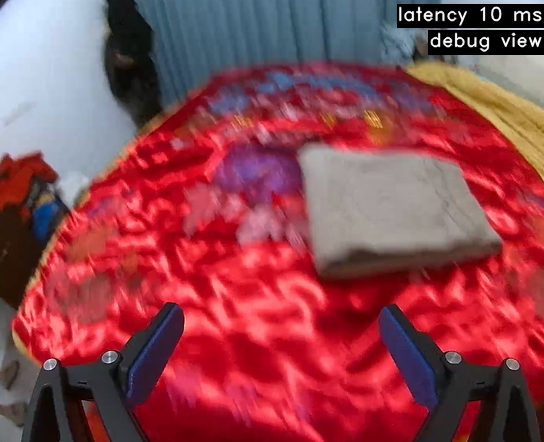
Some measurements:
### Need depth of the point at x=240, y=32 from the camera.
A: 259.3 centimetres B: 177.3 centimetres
B

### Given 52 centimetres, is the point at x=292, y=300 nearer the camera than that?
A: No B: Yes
B

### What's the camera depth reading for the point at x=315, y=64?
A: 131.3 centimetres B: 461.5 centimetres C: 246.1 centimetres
A

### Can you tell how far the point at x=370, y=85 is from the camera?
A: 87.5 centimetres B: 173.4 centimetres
A

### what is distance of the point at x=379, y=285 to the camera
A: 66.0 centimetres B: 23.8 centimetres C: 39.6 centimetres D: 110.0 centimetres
B

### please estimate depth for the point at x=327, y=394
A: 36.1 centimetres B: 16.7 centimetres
B

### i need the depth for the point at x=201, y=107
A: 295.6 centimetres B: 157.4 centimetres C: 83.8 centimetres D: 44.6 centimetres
C

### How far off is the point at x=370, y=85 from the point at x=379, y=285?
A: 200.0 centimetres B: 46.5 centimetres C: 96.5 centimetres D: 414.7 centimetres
C

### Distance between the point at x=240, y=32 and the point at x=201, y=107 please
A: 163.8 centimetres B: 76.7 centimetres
A

